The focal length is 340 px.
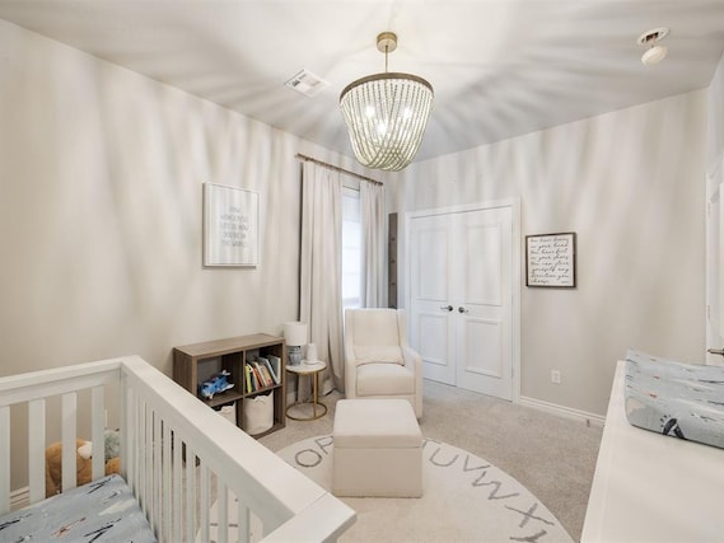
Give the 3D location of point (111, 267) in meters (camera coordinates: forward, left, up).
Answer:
(2.01, 1.53, 0.02)

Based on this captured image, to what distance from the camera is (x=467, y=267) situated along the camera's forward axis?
3.45 meters

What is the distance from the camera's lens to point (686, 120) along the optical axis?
240cm

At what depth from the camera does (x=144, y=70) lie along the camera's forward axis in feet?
6.87

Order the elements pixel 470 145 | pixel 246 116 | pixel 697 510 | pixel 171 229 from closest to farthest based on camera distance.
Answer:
pixel 697 510 < pixel 171 229 < pixel 246 116 < pixel 470 145

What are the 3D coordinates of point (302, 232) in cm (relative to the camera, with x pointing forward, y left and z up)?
(312, 56, 37)

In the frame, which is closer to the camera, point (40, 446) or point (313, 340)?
point (40, 446)

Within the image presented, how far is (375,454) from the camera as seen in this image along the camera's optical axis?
5.86ft

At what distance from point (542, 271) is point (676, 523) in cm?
276

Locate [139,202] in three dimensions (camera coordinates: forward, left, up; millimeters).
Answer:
(2127, 1435, 443)

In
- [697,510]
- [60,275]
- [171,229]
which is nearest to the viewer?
[697,510]

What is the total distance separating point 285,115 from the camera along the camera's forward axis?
2.70 m

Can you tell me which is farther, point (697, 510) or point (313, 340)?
point (313, 340)

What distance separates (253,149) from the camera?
9.09 ft

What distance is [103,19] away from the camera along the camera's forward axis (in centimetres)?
166

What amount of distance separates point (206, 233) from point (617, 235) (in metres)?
3.15

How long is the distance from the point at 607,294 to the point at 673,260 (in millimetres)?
463

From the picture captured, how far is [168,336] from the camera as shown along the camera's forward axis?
226 centimetres

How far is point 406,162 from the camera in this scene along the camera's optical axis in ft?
5.95

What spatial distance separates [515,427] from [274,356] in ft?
6.50

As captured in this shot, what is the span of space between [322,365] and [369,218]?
175 cm

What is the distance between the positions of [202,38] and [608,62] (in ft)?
7.72

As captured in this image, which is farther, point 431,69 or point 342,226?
point 342,226
